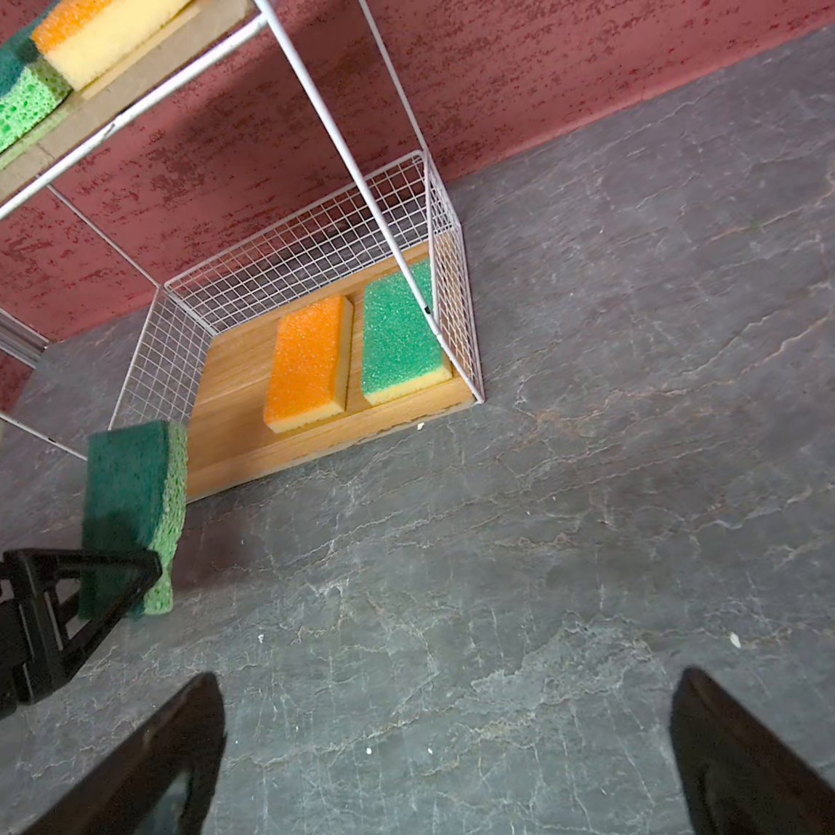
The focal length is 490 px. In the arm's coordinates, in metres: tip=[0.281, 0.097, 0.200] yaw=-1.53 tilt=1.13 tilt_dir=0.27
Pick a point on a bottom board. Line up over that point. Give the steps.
Bottom board: pixel (238, 449)
Where the gripper would land: (600, 753)
Offset right in the picture ≈ -0.266 m
Offset up in the picture ≈ 0.217 m
Picture right, in the arm's axes = (cos(yaw), sin(yaw)) = (cos(-1.53), sin(-1.53)) = (0.041, -0.999)
Picture up, in the arm's axes = (-sin(yaw), cos(yaw)) = (0.999, 0.041)
Move = offset right × picture right + offset up × picture up = -0.266 × (0.041, -0.999) + 0.217 × (0.999, 0.041) = (0.206, 0.275) m
New position = tip + move = (0.281, 0.097) + (0.206, 0.275) = (0.487, 0.372) m
Length of the move = √(0.206² + 0.275²) = 0.344 m
Lined up already (within 0.02 m)? 0.344 ≥ 0.02, so no
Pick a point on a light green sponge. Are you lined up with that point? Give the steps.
Light green sponge: pixel (14, 89)
Where the gripper would land: (600, 753)
Offset right in the picture ≈ -0.160 m
Offset up in the picture ≈ 0.220 m
Picture right, in the arm's axes = (cos(yaw), sin(yaw)) = (cos(-1.53), sin(-1.53)) = (0.041, -0.999)
Picture up, in the arm's axes = (-sin(yaw), cos(yaw)) = (0.999, 0.041)
Move = offset right × picture right + offset up × picture up = -0.160 × (0.041, -0.999) + 0.220 × (0.999, 0.041) = (0.213, 0.169) m
New position = tip + move = (0.281, 0.097) + (0.213, 0.169) = (0.494, 0.266) m
Length of the move = √(0.213² + 0.169²) = 0.272 m
Lined up (within 0.02 m)? 0.272 ≥ 0.02, so no
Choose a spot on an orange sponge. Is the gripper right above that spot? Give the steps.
Orange sponge: pixel (305, 397)
Where the gripper would land: (600, 753)
Offset right in the picture ≈ -0.181 m
Offset up in the picture ≈ 0.230 m
Picture right, in the arm's axes = (cos(yaw), sin(yaw)) = (cos(-1.53), sin(-1.53)) = (0.041, -0.999)
Picture up, in the arm's axes = (-sin(yaw), cos(yaw)) = (0.999, 0.041)
Move = offset right × picture right + offset up × picture up = -0.181 × (0.041, -0.999) + 0.230 × (0.999, 0.041) = (0.222, 0.190) m
New position = tip + move = (0.281, 0.097) + (0.222, 0.190) = (0.503, 0.287) m
Length of the move = √(0.222² + 0.190²) = 0.292 m
Lined up (within 0.02 m)? 0.292 ≥ 0.02, so no
